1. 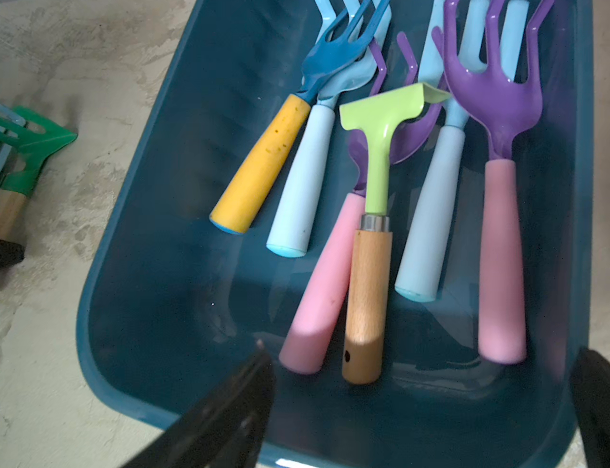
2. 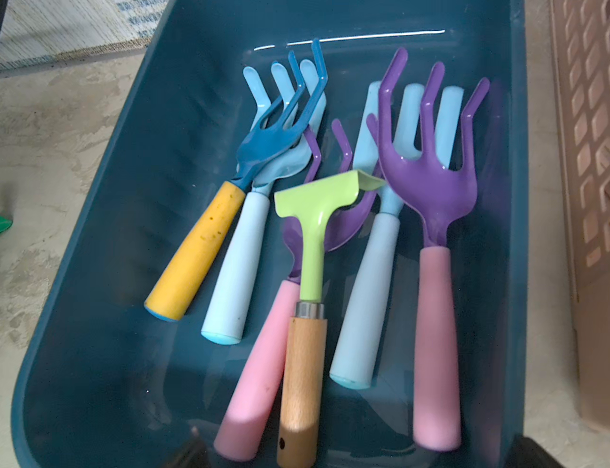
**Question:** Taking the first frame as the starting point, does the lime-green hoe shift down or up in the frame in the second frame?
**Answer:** down

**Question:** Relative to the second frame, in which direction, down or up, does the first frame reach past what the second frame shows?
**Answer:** down

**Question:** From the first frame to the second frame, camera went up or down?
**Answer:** up

